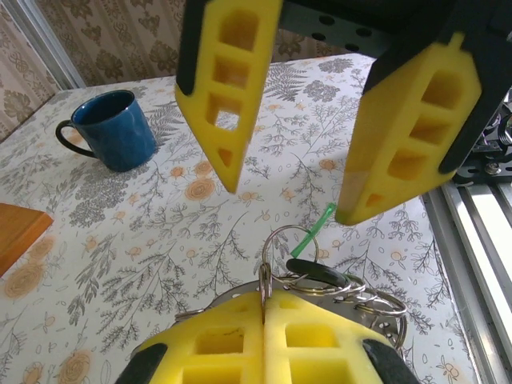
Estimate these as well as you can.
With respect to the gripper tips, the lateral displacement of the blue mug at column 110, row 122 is 19 centimeters left.
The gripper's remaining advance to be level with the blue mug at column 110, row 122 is 32 centimeters.
